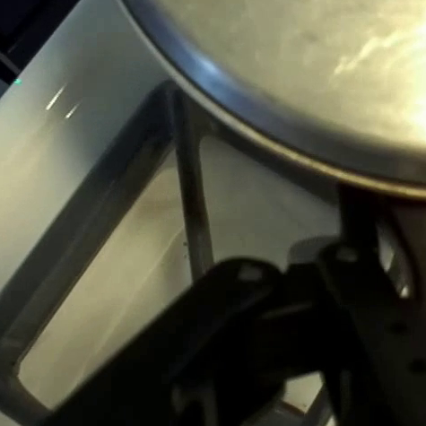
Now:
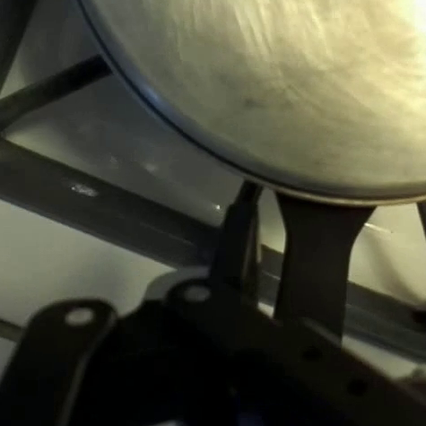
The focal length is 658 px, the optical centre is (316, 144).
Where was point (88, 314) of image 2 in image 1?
on the gripper
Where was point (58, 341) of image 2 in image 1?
on the gripper
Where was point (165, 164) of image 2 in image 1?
out of view
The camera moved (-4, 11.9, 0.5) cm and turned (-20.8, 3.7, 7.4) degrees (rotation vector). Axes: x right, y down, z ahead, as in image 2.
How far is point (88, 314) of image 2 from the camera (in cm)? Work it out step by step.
Match in image 1: it moves with the camera, so can't triangulate
Depth ~ 10.7 cm
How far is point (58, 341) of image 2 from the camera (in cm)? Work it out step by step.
Match in image 1: it moves with the camera, so can't triangulate
Depth ~ 10.0 cm
